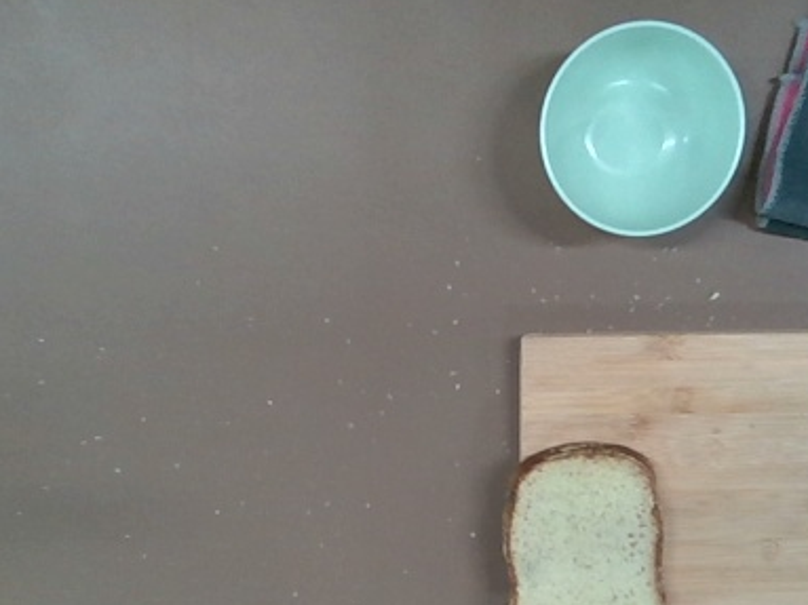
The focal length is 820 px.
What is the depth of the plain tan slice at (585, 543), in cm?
56.8
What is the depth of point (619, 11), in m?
0.508
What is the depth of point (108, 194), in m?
0.535
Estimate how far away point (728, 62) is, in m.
0.516
